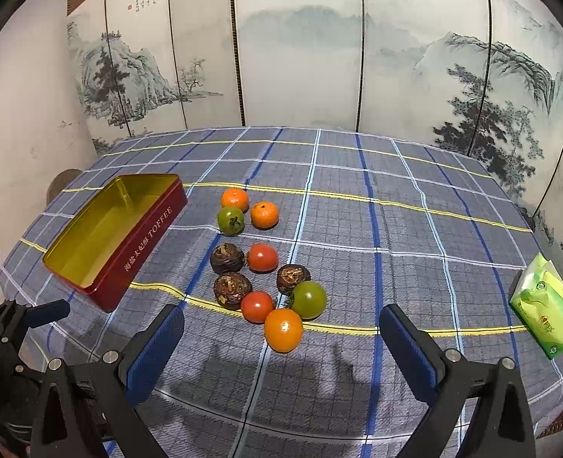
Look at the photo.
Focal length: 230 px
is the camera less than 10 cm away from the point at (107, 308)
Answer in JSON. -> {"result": false}
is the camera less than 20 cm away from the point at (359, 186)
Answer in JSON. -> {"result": false}
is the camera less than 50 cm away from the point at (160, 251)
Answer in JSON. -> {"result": true}
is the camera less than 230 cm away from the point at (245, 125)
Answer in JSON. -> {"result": true}
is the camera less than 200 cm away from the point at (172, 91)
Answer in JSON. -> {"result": true}
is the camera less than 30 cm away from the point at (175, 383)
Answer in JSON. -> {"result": true}
